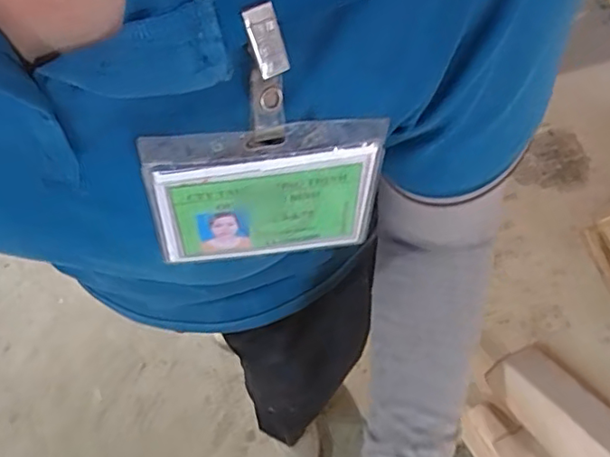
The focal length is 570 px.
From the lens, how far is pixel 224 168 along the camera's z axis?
0.232 meters

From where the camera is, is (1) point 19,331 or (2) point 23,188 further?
(1) point 19,331

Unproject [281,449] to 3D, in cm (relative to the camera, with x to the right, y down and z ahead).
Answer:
(-5.2, 48.1, 124.7)

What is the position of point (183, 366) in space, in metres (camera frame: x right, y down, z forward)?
(-0.286, 0.325, 1.340)

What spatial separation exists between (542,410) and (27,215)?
1.073 feet

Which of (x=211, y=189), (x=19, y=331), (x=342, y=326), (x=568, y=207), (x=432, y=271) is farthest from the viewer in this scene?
(x=568, y=207)

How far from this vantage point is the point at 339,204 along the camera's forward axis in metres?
0.265

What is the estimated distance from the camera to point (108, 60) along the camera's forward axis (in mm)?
212

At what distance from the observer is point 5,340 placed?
129.5 centimetres

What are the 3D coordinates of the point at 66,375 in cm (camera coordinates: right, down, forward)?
(-55.2, 34.0, 130.2)

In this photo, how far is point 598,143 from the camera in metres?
1.629

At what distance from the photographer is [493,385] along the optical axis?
0.403 metres

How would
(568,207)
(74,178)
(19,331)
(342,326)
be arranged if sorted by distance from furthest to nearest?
(568,207) → (19,331) → (342,326) → (74,178)

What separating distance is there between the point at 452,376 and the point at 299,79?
0.701 feet

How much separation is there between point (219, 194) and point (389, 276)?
16.6cm

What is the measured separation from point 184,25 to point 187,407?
1234mm

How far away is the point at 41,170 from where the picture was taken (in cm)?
26.4

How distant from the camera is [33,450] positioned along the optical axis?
1.235 m

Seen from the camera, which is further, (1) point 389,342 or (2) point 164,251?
(1) point 389,342

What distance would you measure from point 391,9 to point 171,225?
5.11 inches

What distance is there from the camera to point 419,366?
0.350m

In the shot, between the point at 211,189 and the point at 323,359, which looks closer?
the point at 211,189

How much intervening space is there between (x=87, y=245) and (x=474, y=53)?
200 millimetres
